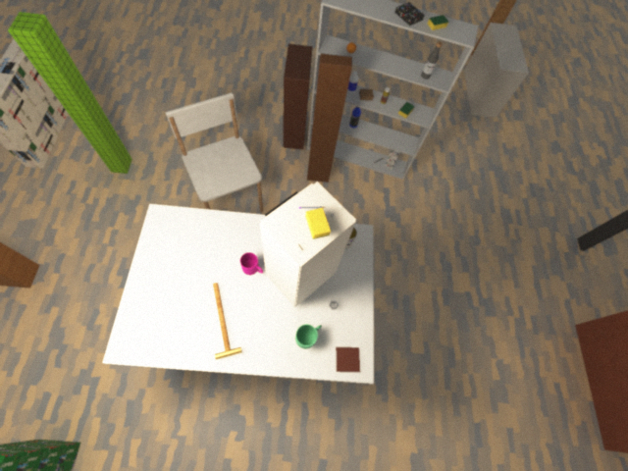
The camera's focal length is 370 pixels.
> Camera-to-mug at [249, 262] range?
1.71 meters
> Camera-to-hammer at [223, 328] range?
1.56 meters
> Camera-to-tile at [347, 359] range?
1.56 meters
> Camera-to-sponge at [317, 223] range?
1.19 meters
